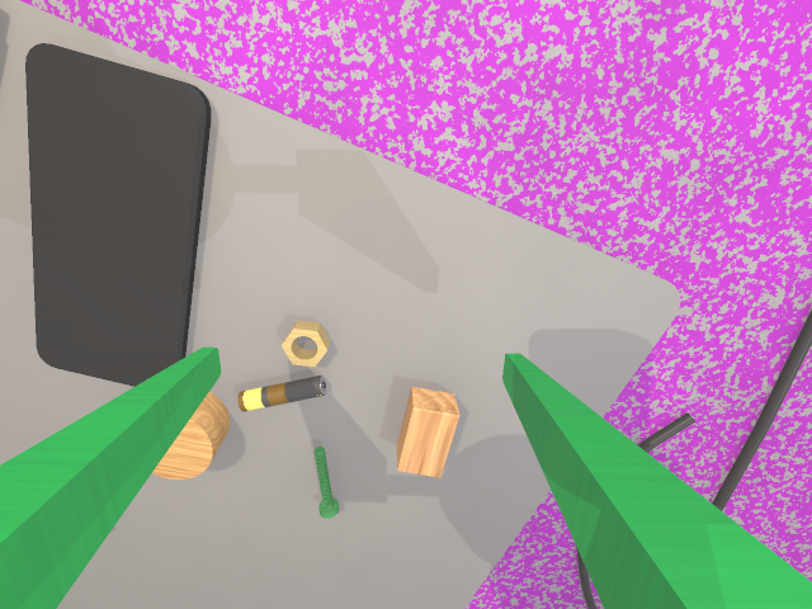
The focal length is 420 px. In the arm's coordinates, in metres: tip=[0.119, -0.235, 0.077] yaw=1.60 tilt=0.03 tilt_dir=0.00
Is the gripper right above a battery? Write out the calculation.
Battery: pixel (282, 393)
Spot straight below the gripper: (368, 312)
Offset right in the image ≈ -0.043 m
Offset up in the image ≈ -0.041 m
Image right, in the arm's axes = (cos(yaw), sin(yaw)) = (cos(1.60), sin(1.60)) = (-0.029, 1.000)
Image up, in the arm's axes = (-sin(yaw), cos(yaw)) = (-1.000, -0.029)
Move = offset right × image right + offset up × image up = -0.043 × (-0.029, 1.000) + (-0.041) × (-1.000, -0.029) = (0.042, -0.042) m
Goal = tip + move = (0.119, -0.235) + (0.042, -0.042) = (0.161, -0.277) m
Length of the move = √(0.042² + (-0.042)²) = 0.059 m
Lined up (within 0.02 m)? 0.059 ≥ 0.02, so no
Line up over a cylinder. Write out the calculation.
Cylinder: pixel (196, 442)
Spot straight below the gripper: (368, 312)
Offset right in the image ≈ -0.084 m
Offset up in the image ≈ -0.061 m
Image right, in the arm's axes = (cos(yaw), sin(yaw)) = (cos(1.60), sin(1.60)) = (-0.029, 1.000)
Image up, in the arm's axes = (-sin(yaw), cos(yaw)) = (-1.000, -0.029)
Move = offset right × image right + offset up × image up = -0.084 × (-0.029, 1.000) + (-0.061) × (-1.000, -0.029) = (0.063, -0.082) m
Goal = tip + move = (0.119, -0.235) + (0.063, -0.082) = (0.182, -0.317) m
Length of the move = √(0.063² + (-0.082)²) = 0.103 m
Lined up before moving (within 0.02 m)? 0.103 ≥ 0.02, so no
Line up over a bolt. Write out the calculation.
Bolt: pixel (327, 500)
Spot straight below the gripper: (368, 312)
Offset right in the image ≈ -0.022 m
Offset up in the image ≈ -0.111 m
Image right, in the arm's axes = (cos(yaw), sin(yaw)) = (cos(1.60), sin(1.60)) = (-0.029, 1.000)
Image up, in the arm's axes = (-sin(yaw), cos(yaw)) = (-1.000, -0.029)
Move = offset right × image right + offset up × image up = -0.022 × (-0.029, 1.000) + (-0.111) × (-1.000, -0.029) = (0.112, -0.019) m
Goal = tip + move = (0.119, -0.235) + (0.112, -0.019) = (0.231, -0.254) m
Length of the move = √(0.112² + (-0.019)²) = 0.114 m
Lined up before moving (within 0.02 m)? 0.114 ≥ 0.02, so no
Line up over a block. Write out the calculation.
Block: pixel (426, 432)
Spot straight below the gripper: (368, 312)
Offset right in the image ≈ 0.029 m
Offset up in the image ≈ -0.054 m
Image right, in the arm's axes = (cos(yaw), sin(yaw)) = (cos(1.60), sin(1.60)) = (-0.029, 1.000)
Image up, in the arm's axes = (-sin(yaw), cos(yaw)) = (-1.000, -0.029)
Move = offset right × image right + offset up × image up = 0.029 × (-0.029, 1.000) + (-0.054) × (-1.000, -0.029) = (0.053, 0.031) m
Goal = tip + move = (0.119, -0.235) + (0.053, 0.031) = (0.172, -0.204) m
Length of the move = √(0.053² + 0.031²) = 0.061 m
Lined up before moving (within 0.02 m)? 0.061 ≥ 0.02, so no
